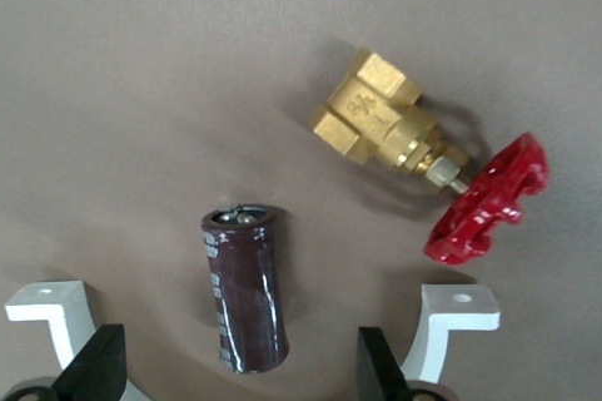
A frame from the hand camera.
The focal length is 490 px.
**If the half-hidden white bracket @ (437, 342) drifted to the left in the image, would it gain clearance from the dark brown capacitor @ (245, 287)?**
no

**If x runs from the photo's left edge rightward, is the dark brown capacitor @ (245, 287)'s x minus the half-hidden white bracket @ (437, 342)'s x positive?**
no

